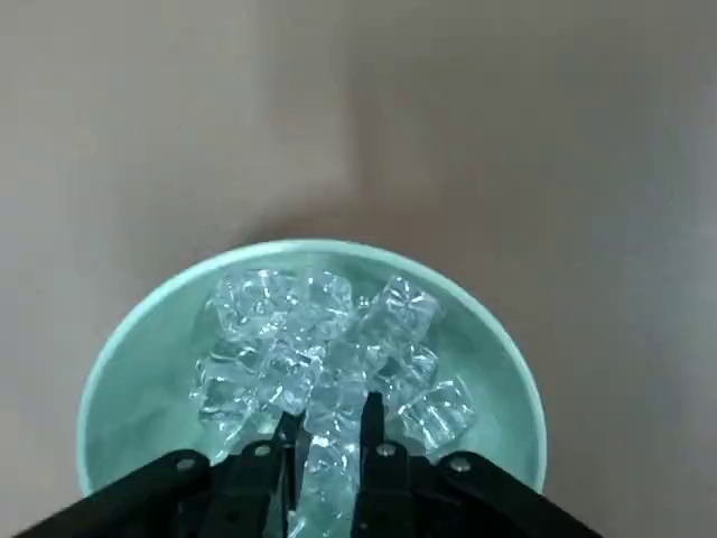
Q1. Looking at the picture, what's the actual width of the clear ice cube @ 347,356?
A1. It measures about 1.4 centimetres.

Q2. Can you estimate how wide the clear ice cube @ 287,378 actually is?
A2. It measures about 2.0 centimetres.

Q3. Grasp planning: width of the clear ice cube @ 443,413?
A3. About 2.0 centimetres, judging by the image.

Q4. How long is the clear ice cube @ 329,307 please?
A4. Estimated 2.4 centimetres.

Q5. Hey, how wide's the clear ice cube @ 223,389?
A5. Maybe 2.2 centimetres.

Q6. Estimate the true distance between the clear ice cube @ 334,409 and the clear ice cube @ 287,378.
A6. Around 2.0 centimetres.

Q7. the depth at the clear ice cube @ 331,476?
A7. Looks like 16.0 centimetres.

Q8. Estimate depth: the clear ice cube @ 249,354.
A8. It's about 15.7 centimetres away.

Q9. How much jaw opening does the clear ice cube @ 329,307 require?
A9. I'd put it at 1.6 centimetres.

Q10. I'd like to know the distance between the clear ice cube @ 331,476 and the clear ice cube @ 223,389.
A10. About 5.1 centimetres apart.

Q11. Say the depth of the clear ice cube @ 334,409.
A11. Roughly 15.7 centimetres.

